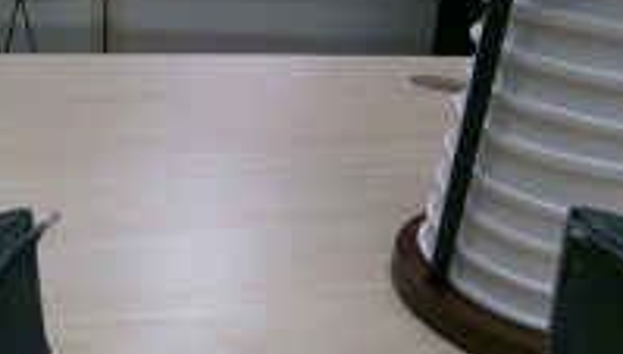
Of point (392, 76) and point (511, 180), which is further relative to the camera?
point (392, 76)

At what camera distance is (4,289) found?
0.077 meters

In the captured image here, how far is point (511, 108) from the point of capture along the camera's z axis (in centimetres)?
21.1

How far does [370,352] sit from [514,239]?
5.7 cm

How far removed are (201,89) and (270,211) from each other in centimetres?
18.1

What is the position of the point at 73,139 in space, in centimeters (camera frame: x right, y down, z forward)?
(-12.6, -2.0, 34.9)

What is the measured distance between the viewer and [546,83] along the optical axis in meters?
0.203

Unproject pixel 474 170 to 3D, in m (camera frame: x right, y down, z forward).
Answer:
(0.051, -0.002, 0.223)

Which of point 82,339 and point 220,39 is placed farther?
point 220,39

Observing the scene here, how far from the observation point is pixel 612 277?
0.092m

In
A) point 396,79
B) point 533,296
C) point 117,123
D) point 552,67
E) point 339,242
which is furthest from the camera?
point 396,79

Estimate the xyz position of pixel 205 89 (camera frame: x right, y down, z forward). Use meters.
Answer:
(-0.073, -0.059, 0.459)

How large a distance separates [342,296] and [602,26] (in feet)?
0.393

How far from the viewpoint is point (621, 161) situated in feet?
0.655

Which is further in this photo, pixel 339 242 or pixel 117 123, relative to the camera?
pixel 117 123

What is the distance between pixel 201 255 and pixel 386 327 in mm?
75

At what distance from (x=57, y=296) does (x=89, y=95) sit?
0.731 feet

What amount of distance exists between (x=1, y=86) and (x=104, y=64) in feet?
0.288

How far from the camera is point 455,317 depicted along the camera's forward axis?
0.226m

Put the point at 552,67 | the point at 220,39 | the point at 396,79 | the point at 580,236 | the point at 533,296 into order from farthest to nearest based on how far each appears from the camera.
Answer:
the point at 220,39 > the point at 396,79 > the point at 533,296 > the point at 552,67 > the point at 580,236

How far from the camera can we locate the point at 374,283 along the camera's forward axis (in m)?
0.259

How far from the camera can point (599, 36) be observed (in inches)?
7.53

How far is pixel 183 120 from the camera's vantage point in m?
0.398
